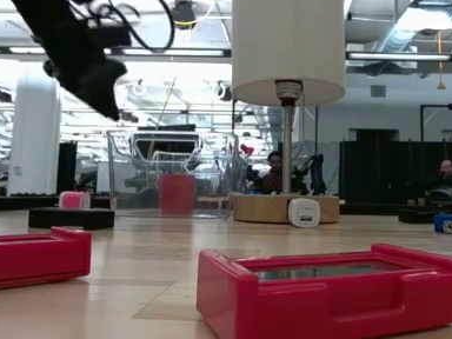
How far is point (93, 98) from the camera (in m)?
0.532
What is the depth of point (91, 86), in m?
0.468
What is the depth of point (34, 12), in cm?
46.7
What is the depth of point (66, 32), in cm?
49.1
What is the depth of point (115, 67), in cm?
48.2
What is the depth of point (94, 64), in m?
0.484
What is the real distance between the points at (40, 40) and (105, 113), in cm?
12.2
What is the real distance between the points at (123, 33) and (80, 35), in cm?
5.7
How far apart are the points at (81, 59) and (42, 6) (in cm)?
7.4
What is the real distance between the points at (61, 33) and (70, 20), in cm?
2.0
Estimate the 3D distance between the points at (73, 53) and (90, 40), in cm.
2.8
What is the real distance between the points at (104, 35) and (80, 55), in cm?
4.3
